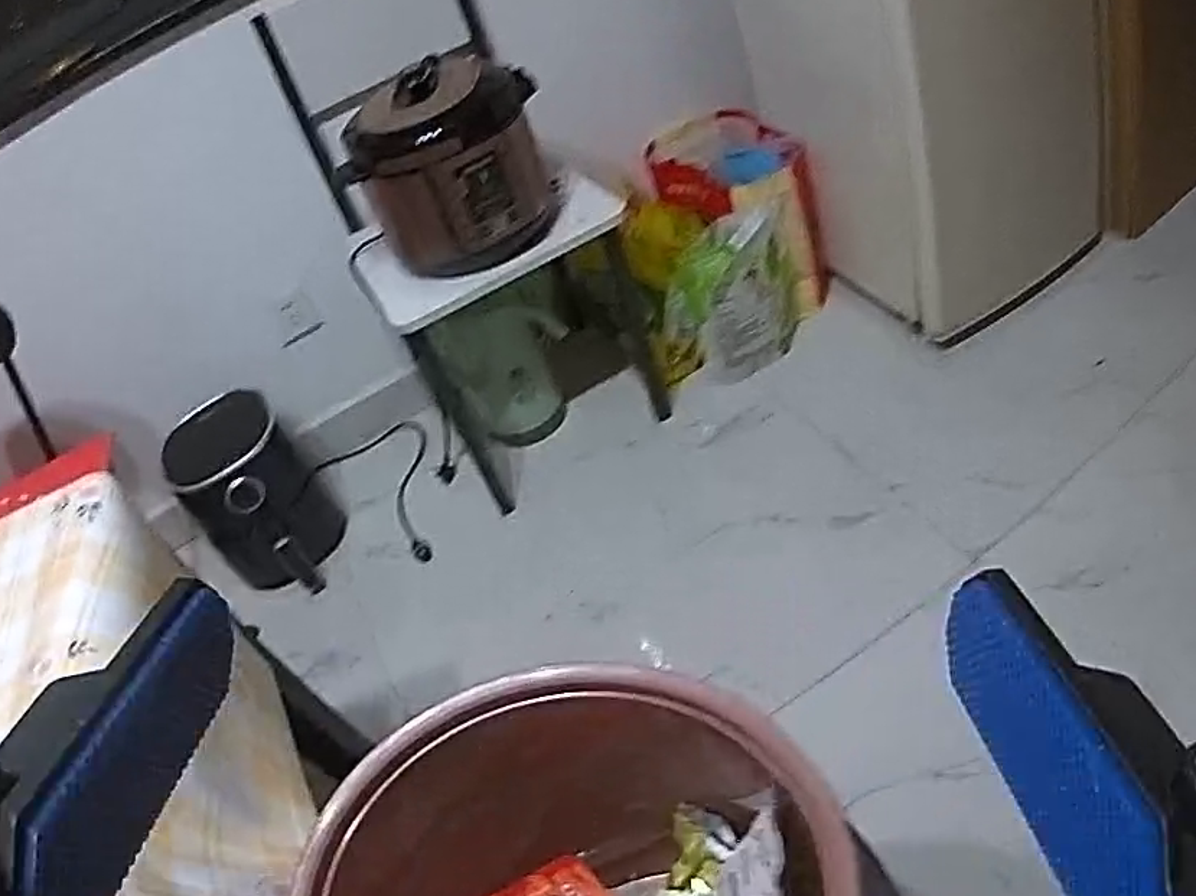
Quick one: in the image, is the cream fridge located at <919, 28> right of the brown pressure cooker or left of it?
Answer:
Right.
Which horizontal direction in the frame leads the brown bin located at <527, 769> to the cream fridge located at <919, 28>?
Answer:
Right.
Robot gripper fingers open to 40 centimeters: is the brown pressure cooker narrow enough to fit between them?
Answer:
Yes.
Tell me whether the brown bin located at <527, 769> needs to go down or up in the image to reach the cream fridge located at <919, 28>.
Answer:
Up.
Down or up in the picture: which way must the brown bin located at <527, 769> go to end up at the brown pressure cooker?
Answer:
Up.
